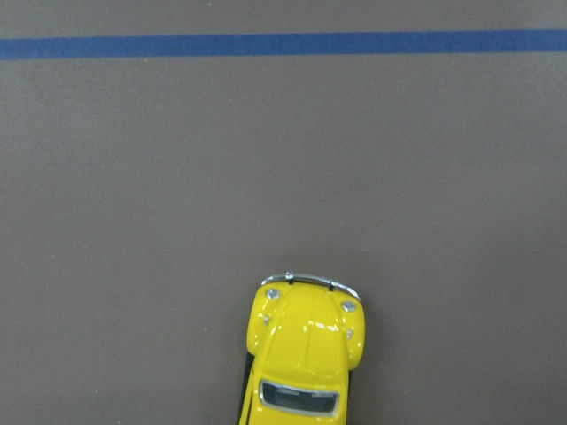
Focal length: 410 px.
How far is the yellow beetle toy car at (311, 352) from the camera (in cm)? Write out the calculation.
True size ≈ 4.5 cm
Edges: (247, 347), (360, 357)
Size in the image = √((360 − 247)² + (357 − 347)²) = 113 px
Depth = focal length × true size ÷ size in the image = 410 × 4.5 ÷ 113 = 16.3 cm
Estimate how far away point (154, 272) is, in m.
0.19
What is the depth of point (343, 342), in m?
0.16
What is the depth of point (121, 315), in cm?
18.8
